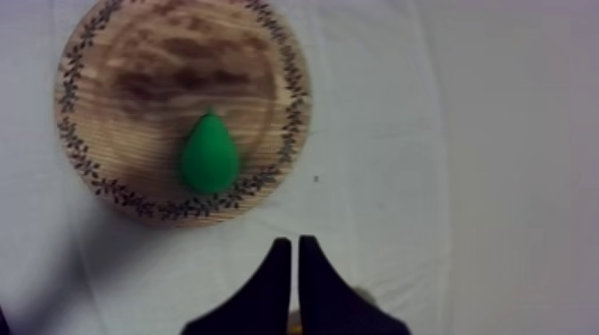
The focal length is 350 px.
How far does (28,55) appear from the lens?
0.903 feet

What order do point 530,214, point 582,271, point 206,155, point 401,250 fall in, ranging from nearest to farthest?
point 206,155 → point 582,271 → point 530,214 → point 401,250

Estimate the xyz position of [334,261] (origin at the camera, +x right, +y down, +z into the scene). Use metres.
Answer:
(0.033, 0.123, 0.448)

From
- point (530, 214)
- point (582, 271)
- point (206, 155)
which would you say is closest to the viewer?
point (206, 155)

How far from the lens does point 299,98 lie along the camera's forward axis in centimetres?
41.0

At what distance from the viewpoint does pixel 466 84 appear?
1.580 ft

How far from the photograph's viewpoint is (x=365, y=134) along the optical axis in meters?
0.461

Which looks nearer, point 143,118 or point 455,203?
point 143,118

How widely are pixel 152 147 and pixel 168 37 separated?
12.6cm

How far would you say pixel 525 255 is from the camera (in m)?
0.435

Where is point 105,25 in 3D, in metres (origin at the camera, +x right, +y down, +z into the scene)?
(-0.226, -0.159, 0.312)

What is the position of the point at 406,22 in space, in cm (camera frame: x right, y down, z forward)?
(14.9, -22.6, 48.8)

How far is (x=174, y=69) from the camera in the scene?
0.354 m

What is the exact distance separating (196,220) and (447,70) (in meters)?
0.427

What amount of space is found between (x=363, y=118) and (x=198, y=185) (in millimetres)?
238

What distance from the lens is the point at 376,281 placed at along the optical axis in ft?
1.580

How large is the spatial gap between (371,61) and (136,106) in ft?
1.021

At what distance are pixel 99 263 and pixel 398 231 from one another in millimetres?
403

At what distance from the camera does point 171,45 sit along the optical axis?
1.153ft

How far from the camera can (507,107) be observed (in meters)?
0.430

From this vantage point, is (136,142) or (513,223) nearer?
(136,142)

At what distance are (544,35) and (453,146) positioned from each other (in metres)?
0.233

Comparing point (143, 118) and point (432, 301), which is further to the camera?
point (432, 301)
